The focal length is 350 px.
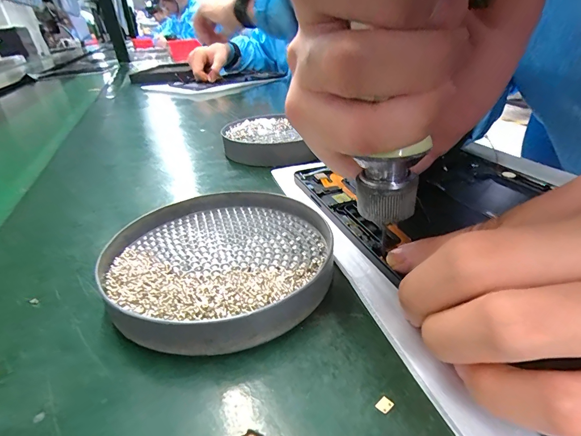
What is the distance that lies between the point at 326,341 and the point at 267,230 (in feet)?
0.269

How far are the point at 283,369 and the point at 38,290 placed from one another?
5.42 inches

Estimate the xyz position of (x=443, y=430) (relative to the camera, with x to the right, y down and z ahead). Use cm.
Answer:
(4.8, 6.7, 10.9)

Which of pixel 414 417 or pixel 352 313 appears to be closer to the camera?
pixel 414 417

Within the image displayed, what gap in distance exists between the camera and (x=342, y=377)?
0.414 feet

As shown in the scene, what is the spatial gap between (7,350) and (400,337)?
0.536ft

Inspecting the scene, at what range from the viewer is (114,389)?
129 millimetres

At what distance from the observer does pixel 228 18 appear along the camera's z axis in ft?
2.289

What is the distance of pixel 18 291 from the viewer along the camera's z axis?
178 millimetres

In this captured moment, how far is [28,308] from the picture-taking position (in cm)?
16.7

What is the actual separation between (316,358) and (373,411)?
0.089 ft

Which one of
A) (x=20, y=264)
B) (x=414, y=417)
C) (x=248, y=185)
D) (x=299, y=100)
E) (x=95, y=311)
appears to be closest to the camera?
(x=414, y=417)

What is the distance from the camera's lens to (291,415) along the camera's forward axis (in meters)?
0.114

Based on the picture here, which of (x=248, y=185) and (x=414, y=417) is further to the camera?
(x=248, y=185)

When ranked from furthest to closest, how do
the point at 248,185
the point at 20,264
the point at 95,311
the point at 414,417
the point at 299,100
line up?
1. the point at 248,185
2. the point at 20,264
3. the point at 95,311
4. the point at 299,100
5. the point at 414,417

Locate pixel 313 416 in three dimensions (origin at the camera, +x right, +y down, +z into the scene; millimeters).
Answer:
(7, 65, 113)

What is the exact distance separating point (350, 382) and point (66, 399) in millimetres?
101

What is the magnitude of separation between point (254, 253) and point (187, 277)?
37 millimetres

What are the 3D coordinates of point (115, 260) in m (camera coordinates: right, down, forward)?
(-0.091, 0.022, 0.180)

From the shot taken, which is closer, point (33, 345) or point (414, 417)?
point (414, 417)

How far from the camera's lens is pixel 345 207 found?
233 mm

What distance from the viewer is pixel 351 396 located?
4.72 inches

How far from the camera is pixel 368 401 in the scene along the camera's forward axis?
11.8 centimetres
